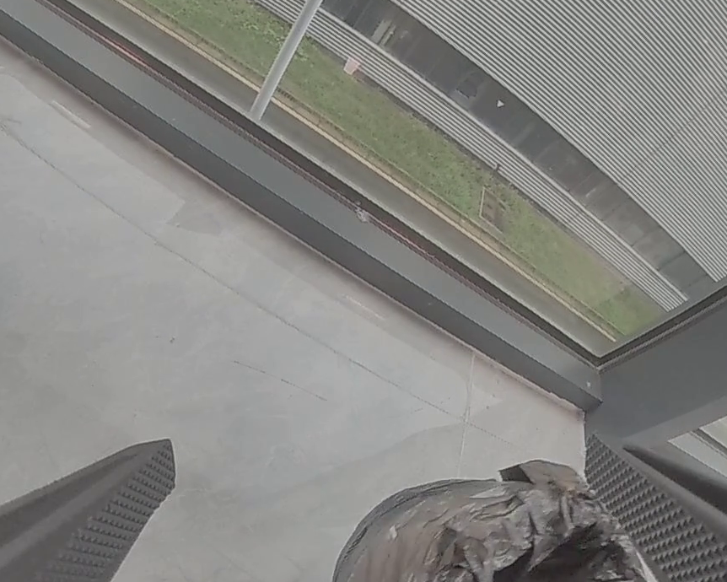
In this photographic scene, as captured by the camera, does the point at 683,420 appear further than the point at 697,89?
Yes

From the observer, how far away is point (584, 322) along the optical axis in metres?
0.682

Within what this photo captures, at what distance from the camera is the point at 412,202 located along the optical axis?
1.958ft

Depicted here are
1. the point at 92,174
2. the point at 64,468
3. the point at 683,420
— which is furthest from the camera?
the point at 683,420

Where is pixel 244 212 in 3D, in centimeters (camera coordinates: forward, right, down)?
(54.4, -15.3, -9.7)

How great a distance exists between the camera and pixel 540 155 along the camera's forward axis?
50.4 cm

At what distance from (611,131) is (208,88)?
526 millimetres

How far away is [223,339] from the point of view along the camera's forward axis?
45.5 cm

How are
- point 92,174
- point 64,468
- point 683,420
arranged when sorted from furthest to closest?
point 683,420 > point 92,174 > point 64,468

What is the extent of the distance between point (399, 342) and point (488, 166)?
0.257 m

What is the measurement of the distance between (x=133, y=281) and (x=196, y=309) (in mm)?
73

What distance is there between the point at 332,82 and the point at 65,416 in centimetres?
46.0

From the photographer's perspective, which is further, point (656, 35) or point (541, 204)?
point (541, 204)

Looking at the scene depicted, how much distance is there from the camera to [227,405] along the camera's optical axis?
0.424 meters

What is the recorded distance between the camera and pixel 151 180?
492mm

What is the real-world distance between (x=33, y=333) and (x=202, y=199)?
254 millimetres

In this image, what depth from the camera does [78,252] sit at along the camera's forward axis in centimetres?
40.6

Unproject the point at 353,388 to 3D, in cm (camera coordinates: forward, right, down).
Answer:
(51.2, -1.1, 11.4)

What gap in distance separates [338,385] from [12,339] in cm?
33.9

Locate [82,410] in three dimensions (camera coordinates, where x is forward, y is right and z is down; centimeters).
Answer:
(34.7, -24.7, 11.1)

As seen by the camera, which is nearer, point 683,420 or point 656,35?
point 656,35

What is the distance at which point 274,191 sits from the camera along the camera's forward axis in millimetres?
533

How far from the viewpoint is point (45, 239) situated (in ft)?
1.282
